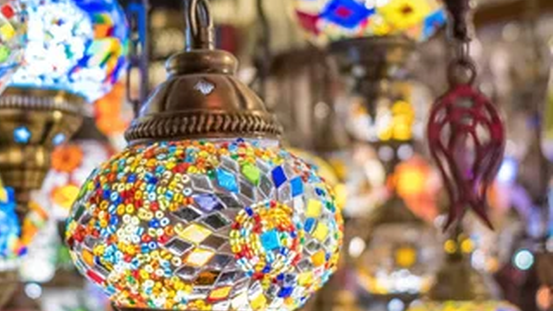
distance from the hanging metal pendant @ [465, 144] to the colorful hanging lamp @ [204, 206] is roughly 7 inches
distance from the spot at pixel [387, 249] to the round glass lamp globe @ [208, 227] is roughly 46 inches
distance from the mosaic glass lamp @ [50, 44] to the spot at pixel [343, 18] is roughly 16 inches
